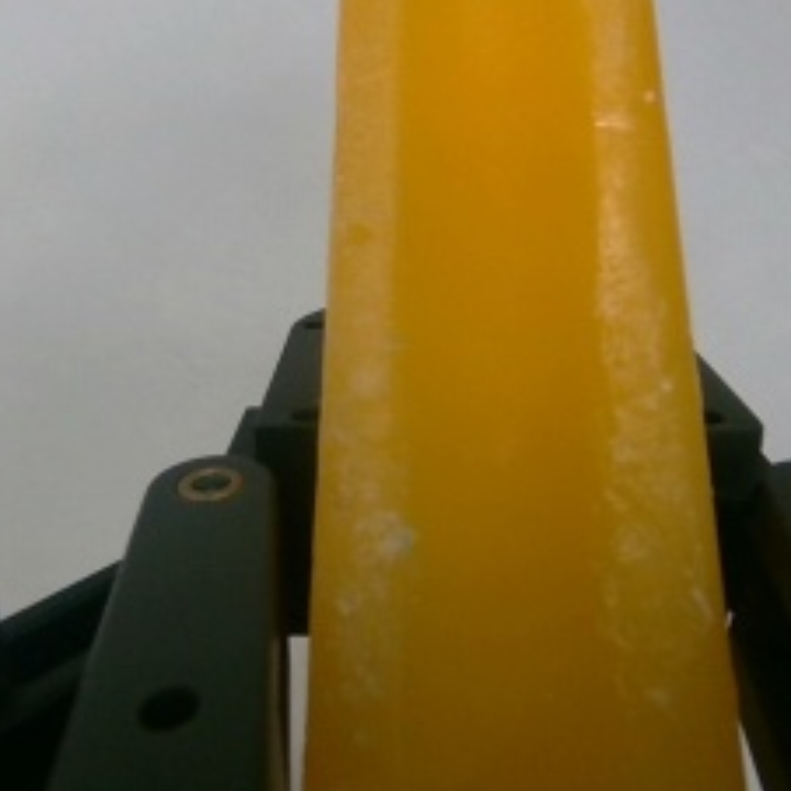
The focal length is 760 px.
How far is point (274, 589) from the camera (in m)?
0.07
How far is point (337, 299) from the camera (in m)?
0.08
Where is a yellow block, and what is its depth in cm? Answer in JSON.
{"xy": [523, 670], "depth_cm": 6.6}
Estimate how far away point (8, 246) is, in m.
0.18
